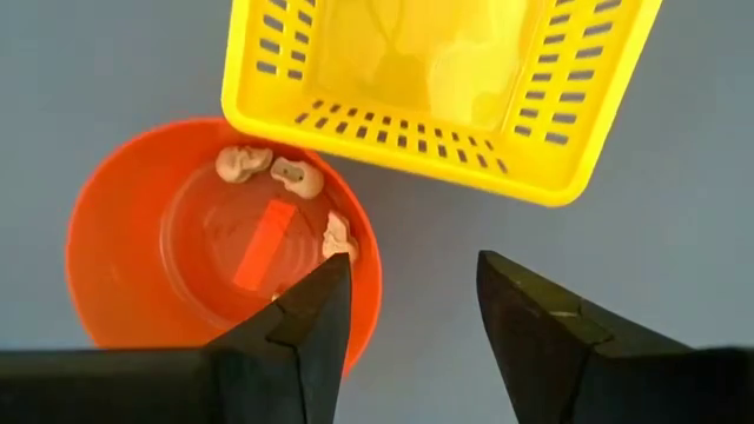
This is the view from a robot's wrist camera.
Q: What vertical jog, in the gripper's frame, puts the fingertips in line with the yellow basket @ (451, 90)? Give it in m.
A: up by 0.048 m
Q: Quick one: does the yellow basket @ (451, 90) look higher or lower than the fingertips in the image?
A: higher
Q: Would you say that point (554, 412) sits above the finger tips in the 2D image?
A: no
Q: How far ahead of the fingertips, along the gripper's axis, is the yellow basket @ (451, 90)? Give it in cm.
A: 7.3 cm
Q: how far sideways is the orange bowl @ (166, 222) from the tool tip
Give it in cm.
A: left by 10.8 cm
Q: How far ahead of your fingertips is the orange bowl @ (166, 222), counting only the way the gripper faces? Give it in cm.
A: 6.9 cm
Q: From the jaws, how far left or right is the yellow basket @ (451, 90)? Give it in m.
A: right by 0.022 m
